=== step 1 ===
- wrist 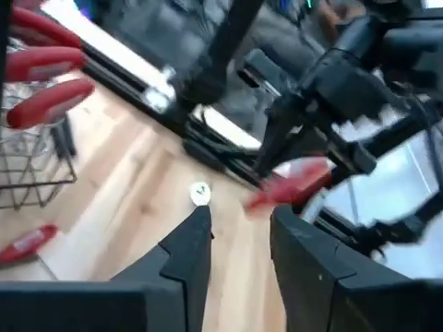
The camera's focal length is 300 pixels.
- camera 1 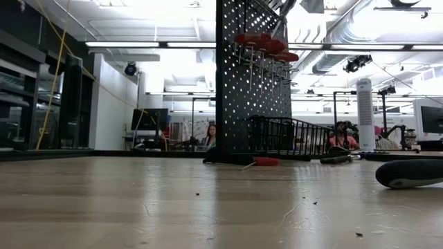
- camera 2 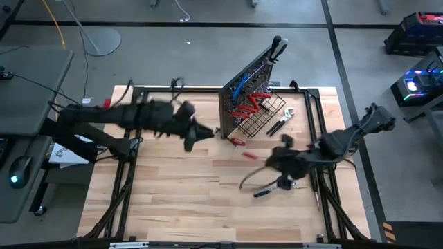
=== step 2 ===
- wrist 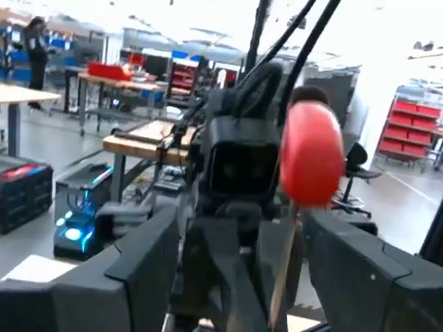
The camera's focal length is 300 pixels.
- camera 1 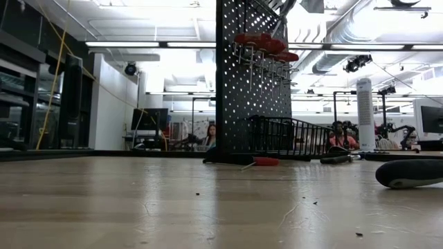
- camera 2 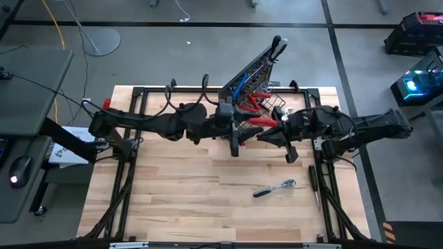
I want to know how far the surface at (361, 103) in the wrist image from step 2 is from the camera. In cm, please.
Estimated at 473.4 cm.
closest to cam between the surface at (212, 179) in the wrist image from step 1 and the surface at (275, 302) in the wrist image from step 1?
The surface at (275, 302) in the wrist image from step 1 is nearer.
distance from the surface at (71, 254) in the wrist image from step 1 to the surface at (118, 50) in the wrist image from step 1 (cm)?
Estimated: 50.3 cm.
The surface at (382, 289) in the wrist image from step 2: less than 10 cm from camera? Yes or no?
yes
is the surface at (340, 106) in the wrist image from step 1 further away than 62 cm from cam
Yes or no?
no
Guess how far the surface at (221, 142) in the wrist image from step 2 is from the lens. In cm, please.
Somewhere near 19.3 cm.
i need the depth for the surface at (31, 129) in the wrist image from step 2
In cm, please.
It's about 424.2 cm away.
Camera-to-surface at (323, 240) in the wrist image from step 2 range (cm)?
8.6 cm.
